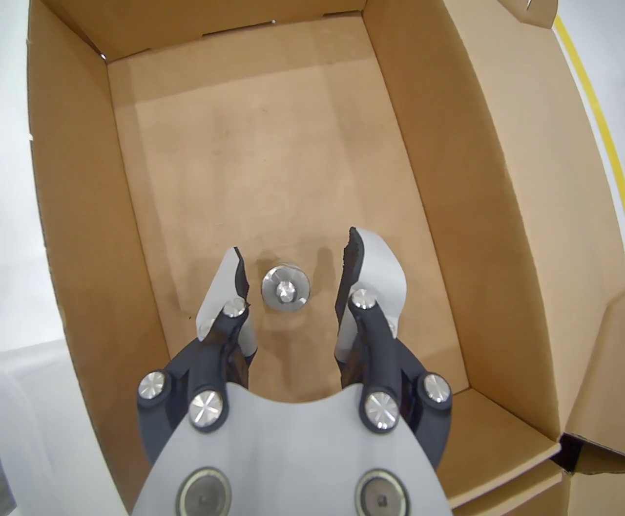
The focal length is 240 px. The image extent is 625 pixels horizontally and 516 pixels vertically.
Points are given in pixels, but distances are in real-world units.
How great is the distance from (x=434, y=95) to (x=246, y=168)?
0.130 m

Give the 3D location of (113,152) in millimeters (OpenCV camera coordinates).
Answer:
(-128, -64, 150)

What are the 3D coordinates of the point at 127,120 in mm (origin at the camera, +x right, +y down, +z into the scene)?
(-127, -91, 160)

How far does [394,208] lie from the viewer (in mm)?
170

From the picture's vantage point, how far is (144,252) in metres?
0.156

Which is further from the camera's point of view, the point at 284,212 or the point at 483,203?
the point at 284,212

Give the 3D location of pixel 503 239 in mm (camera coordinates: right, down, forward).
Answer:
(106, -5, 120)

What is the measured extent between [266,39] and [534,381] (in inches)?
11.19

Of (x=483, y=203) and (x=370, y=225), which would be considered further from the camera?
(x=370, y=225)

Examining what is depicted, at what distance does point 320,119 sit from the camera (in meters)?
0.170

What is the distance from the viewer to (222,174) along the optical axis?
0.163 meters

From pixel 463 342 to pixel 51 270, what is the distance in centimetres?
24.1

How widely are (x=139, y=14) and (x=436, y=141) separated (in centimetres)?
20.8

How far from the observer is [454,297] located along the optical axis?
163 millimetres

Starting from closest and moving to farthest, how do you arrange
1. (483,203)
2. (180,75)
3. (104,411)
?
1. (104,411)
2. (483,203)
3. (180,75)

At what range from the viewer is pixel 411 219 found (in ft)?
0.561

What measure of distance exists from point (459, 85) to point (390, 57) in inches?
2.71

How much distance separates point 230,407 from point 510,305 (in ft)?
0.490

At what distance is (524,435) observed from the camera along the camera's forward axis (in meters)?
0.116

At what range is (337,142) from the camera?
17.0 centimetres

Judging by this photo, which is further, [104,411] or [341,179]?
[341,179]

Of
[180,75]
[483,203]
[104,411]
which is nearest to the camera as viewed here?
[104,411]

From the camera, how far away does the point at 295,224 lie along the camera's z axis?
0.165 meters
